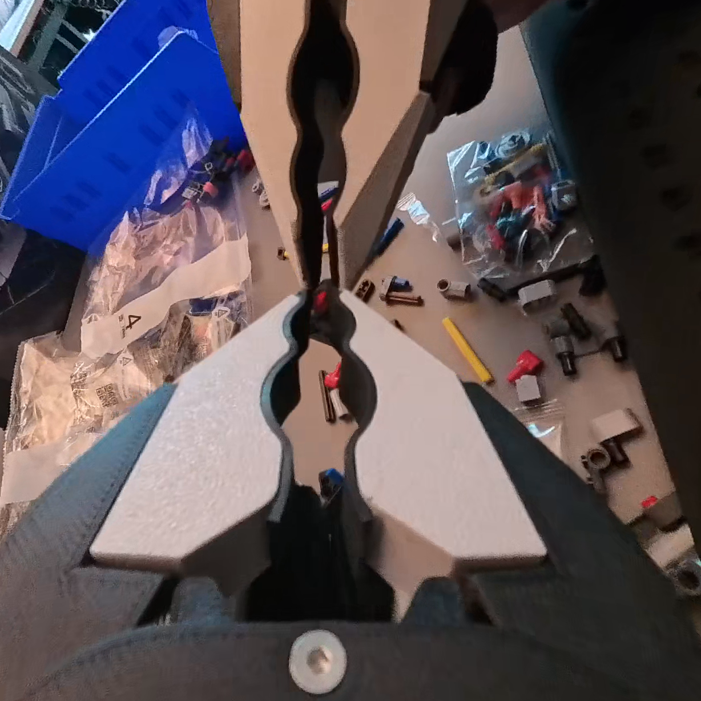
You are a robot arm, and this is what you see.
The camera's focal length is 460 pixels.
Q: Judging by depth only, is the surface at (35,350) nearer to the viewer than the surface at (349,358)?
A: no
Q: which is nearer, the surface at (661,606) or the surface at (572,321)
A: the surface at (661,606)
Q: I'd like the distance from the camera to the surface at (670,436).
A: about 15.6 cm
Q: In this photo, does the surface at (326,171) lie less than 30 cm from the point the shot was taken from?
A: yes
Q: Say the depth of the surface at (434,206).
A: about 26.5 cm
